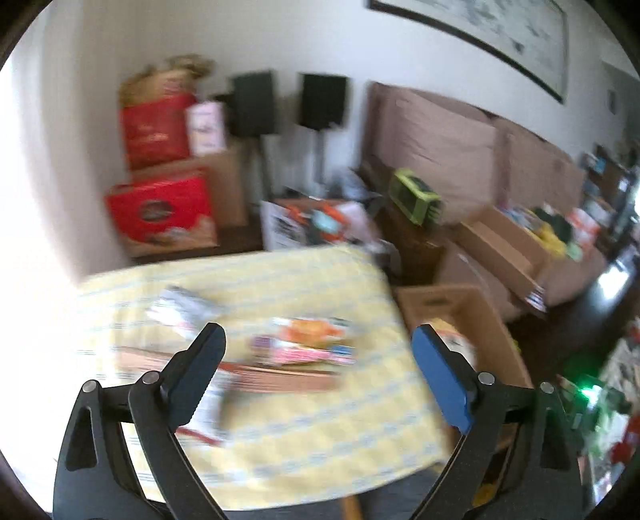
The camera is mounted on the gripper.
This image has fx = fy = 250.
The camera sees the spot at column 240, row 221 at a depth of 81.0 centimetres.
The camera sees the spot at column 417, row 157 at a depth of 80.4 centimetres.
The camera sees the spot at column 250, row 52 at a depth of 71.7 centimetres.
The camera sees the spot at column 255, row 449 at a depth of 19.6 centimetres.
